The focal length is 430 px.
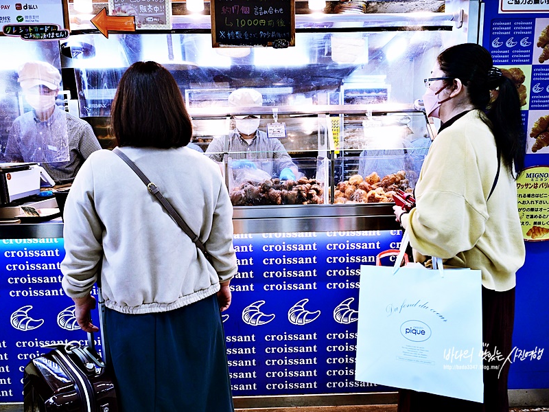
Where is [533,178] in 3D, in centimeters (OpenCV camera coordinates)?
(149, -16, 248)

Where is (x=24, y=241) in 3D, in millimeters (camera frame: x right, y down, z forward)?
(-1446, 204, 2518)

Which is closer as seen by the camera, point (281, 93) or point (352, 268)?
point (352, 268)

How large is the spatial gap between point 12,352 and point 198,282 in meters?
1.71

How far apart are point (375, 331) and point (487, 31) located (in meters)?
1.82

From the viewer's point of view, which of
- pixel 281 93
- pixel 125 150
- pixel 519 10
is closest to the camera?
pixel 125 150

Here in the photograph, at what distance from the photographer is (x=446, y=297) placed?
61.0 inches

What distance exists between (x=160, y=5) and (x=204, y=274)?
192cm

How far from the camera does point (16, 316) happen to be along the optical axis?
2593 mm

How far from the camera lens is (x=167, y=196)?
1.55 metres

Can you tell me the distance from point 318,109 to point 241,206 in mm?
1055

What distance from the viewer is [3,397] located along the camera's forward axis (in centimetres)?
267

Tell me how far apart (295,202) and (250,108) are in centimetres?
98

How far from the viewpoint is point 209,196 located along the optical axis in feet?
5.34

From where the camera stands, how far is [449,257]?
5.14ft

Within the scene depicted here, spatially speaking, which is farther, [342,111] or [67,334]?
[342,111]

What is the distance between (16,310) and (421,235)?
2.36m

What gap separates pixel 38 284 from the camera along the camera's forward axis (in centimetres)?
256

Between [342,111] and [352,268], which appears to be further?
[342,111]

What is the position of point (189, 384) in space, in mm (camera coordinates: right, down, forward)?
(-329, 692, 1685)

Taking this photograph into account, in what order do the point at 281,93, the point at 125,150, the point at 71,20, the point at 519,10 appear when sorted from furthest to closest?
the point at 281,93, the point at 71,20, the point at 519,10, the point at 125,150

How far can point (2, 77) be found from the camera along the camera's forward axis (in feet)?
9.08

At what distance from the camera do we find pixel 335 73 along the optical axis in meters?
4.26
